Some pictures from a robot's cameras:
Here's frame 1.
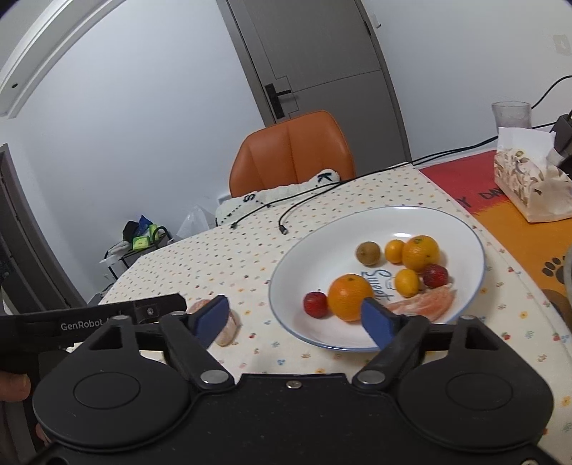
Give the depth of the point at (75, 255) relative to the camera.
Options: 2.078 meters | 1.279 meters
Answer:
2.078 meters
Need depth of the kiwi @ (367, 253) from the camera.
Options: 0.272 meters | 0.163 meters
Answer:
0.272 meters
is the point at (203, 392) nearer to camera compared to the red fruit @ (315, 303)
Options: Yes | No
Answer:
Yes
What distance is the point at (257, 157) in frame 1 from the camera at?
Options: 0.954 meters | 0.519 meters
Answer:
0.954 meters
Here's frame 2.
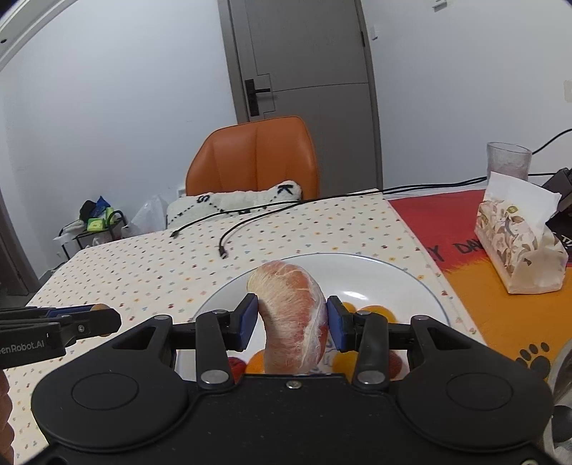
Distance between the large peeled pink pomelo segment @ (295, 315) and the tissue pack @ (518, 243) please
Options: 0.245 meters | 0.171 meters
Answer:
0.245 meters
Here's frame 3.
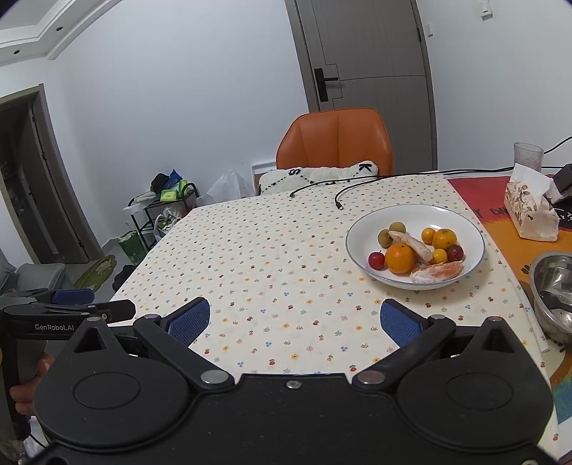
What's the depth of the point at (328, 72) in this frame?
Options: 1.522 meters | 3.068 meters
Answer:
1.522 meters
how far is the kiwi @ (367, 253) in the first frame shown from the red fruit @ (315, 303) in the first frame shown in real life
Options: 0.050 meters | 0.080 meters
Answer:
0.080 meters
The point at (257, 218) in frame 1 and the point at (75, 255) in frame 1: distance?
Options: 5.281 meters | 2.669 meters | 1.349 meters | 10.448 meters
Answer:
2.669 meters
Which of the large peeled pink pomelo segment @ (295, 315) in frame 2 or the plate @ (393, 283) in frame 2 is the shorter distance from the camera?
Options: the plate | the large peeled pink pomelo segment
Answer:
the large peeled pink pomelo segment
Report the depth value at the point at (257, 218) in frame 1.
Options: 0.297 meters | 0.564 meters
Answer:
0.564 meters
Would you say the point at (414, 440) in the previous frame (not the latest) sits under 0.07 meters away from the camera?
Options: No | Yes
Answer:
Yes
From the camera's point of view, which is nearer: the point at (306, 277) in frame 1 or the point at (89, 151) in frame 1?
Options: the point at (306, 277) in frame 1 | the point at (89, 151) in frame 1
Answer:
the point at (306, 277) in frame 1
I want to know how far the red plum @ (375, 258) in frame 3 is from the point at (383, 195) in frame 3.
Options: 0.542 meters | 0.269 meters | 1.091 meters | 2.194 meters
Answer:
0.269 meters
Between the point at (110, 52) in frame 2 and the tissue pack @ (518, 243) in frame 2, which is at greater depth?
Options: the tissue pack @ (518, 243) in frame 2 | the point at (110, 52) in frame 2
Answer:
the point at (110, 52) in frame 2
